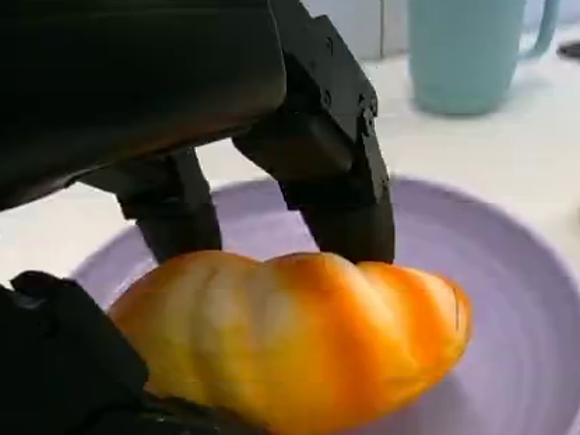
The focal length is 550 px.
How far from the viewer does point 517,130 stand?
332 mm

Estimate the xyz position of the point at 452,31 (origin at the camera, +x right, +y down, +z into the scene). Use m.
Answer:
(0.095, -0.109, 0.326)

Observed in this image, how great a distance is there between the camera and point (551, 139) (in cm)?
31.8

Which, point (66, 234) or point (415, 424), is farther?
point (66, 234)

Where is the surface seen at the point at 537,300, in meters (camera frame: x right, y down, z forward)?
(0.091, 0.031, 0.201)

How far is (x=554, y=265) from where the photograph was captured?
19.9cm

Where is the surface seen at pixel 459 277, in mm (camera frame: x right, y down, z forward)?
(69, 25, 224)

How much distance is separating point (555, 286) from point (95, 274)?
180 mm

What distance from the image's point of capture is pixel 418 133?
0.342 m

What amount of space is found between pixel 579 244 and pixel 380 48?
258 mm

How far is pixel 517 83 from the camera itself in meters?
0.386

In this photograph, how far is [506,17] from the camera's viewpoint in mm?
319

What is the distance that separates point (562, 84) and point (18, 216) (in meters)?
0.356

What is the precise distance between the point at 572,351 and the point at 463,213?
80 millimetres

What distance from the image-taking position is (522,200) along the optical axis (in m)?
0.275

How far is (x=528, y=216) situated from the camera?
0.263 m

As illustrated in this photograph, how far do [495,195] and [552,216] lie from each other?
0.030 m

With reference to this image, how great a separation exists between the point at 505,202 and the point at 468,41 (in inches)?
4.27

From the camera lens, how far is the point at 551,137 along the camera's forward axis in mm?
320
